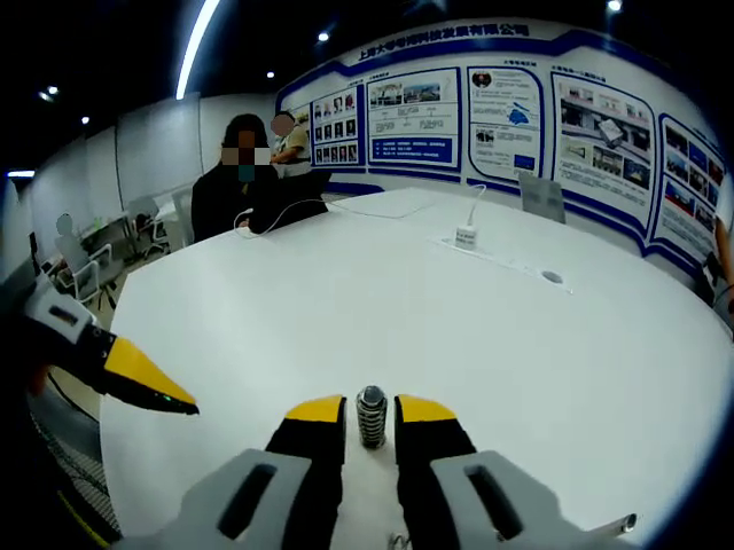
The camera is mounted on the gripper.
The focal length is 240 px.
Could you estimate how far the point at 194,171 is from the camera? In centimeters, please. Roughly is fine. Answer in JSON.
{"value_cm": 303}
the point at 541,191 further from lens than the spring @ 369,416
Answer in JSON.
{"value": true}
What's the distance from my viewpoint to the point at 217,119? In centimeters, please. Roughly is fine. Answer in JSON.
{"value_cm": 290}
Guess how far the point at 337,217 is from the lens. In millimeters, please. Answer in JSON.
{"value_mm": 618}
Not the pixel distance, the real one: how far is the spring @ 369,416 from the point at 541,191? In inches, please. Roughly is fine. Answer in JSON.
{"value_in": 58}
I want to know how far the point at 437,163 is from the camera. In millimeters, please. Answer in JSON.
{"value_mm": 2120}
